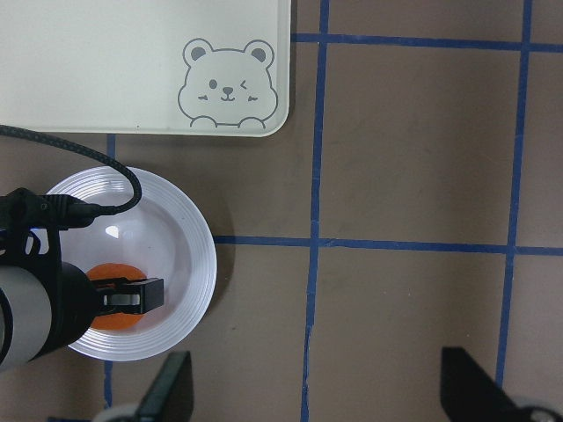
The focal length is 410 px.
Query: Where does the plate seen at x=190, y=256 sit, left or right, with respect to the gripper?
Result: left
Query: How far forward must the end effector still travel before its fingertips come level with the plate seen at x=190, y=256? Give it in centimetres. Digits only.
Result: 30.8
